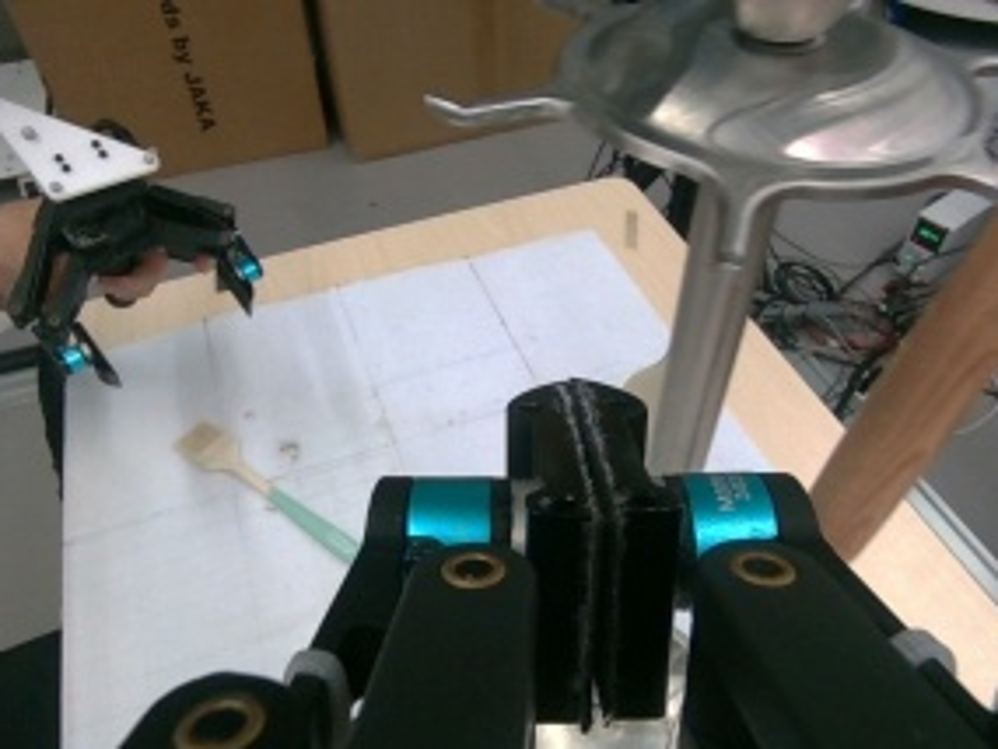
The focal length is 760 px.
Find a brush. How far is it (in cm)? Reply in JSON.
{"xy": [208, 446], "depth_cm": 58.7}
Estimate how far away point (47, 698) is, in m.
0.591
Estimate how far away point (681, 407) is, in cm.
22.5
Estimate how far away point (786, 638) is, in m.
0.062
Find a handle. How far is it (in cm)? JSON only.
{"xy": [968, 334], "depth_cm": 13.8}
